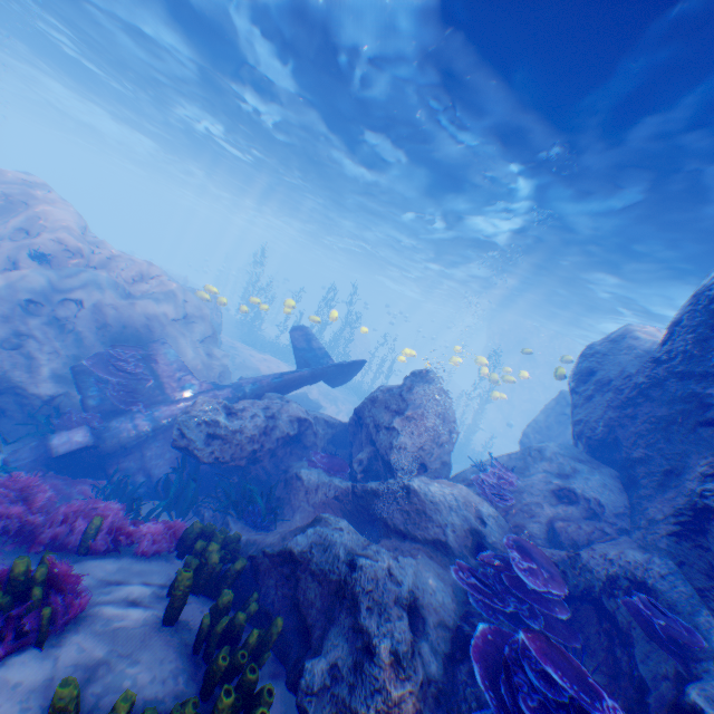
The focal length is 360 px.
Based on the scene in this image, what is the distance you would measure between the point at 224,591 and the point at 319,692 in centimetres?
149

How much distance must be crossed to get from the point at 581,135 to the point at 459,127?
3.72m

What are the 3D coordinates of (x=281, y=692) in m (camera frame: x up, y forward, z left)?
(-3.88, 4.13, 0.87)

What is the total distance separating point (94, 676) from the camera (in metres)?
3.33

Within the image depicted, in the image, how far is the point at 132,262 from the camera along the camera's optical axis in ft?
45.2

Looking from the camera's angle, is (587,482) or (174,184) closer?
(587,482)

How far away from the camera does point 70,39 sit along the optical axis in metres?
18.0

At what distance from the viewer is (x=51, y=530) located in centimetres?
520

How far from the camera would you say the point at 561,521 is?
23.5 ft

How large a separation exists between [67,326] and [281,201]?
25.9 metres

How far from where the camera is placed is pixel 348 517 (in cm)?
820

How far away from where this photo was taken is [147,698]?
3.30m

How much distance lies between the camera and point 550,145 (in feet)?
35.3

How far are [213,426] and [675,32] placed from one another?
11982 mm

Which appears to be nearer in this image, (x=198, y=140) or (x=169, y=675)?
(x=169, y=675)

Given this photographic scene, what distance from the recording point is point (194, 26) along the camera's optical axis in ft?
41.0

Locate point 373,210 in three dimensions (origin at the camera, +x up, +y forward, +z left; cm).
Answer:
(986, 2400, -109)

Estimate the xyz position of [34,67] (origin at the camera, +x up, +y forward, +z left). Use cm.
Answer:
(2043, 2519, 2279)

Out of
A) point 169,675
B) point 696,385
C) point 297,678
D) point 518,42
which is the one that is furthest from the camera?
point 518,42

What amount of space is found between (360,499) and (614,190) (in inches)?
487

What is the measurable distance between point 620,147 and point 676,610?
10.7 m

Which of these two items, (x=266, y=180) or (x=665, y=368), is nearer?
(x=665, y=368)

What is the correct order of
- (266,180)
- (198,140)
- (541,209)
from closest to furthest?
(541,209) < (198,140) < (266,180)
